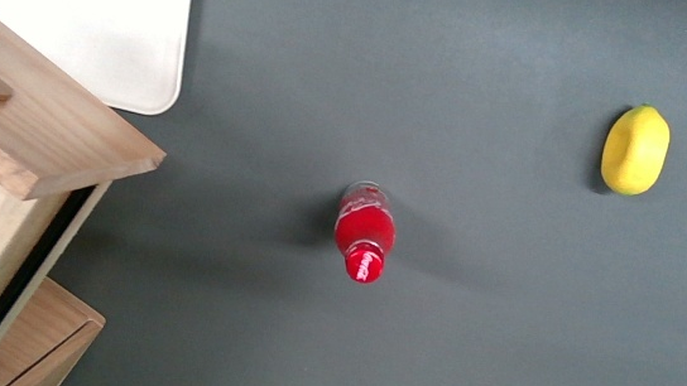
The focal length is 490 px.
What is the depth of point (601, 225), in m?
0.530
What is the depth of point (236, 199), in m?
0.531
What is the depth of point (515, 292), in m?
0.558
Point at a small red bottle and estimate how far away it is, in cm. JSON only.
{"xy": [365, 227], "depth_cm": 39.0}
